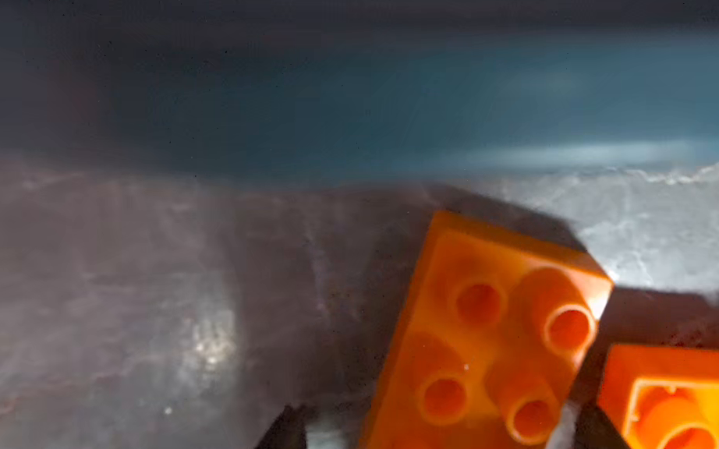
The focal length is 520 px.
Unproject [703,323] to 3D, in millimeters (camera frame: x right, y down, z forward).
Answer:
(69, 19, 100)

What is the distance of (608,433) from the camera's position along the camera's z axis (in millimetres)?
85

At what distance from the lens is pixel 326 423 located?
0.107m

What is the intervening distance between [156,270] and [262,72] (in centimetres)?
3.6

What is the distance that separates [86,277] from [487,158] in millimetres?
69

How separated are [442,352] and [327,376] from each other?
2.5 cm

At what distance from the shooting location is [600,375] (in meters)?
0.104

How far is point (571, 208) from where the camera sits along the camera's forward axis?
3.60 inches

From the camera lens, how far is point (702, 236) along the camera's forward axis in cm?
9.3

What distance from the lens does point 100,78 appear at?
3.33 inches

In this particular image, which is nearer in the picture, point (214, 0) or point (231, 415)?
point (214, 0)

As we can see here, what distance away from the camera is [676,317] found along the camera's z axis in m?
0.099

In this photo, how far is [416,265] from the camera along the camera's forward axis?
0.096m

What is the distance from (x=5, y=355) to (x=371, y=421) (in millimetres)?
62

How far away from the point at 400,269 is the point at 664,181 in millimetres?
51

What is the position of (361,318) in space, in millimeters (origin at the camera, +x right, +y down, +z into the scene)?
(1, 15, 99)

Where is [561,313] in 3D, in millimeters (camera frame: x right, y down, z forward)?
(34, 14, 87)

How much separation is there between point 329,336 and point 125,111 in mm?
49

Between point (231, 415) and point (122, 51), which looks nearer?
point (122, 51)

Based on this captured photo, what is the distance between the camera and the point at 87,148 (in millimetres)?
89
